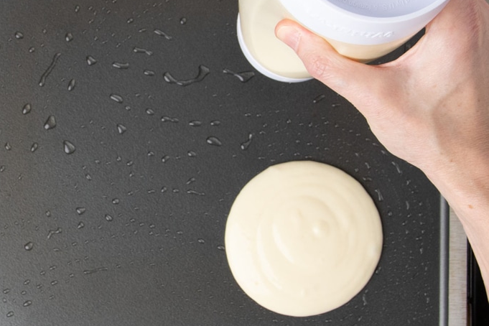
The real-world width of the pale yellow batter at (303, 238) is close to 10.7 centimetres.
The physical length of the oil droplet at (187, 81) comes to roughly 3.1 centimetres.
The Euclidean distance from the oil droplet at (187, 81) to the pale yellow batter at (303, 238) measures 13.4 centimetres.
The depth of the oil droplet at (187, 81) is 57.9 centimetres.
